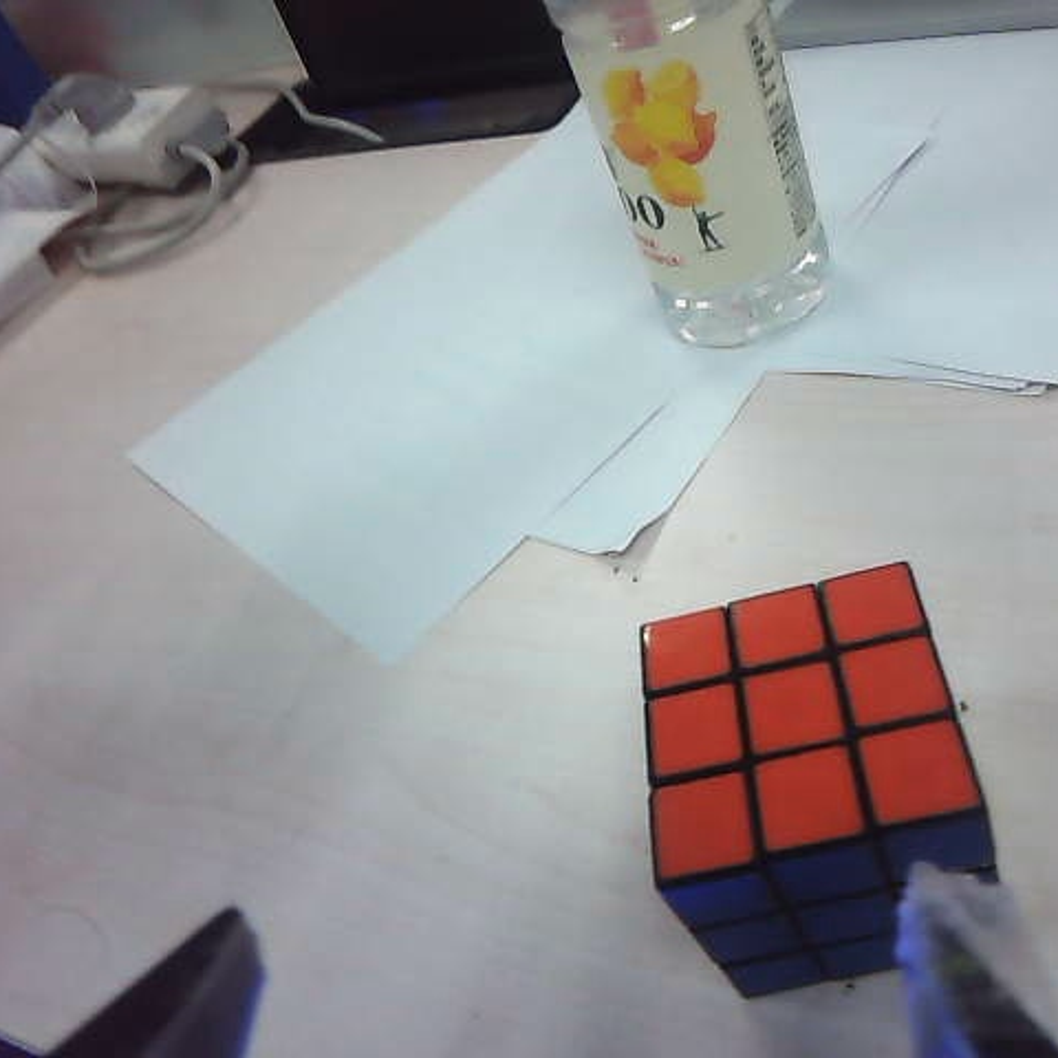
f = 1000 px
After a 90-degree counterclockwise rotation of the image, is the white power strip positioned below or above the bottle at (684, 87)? Below
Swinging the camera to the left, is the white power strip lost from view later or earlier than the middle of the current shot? Later
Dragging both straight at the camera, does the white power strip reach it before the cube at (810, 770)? No
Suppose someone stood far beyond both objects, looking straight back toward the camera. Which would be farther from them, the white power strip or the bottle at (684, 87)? The bottle
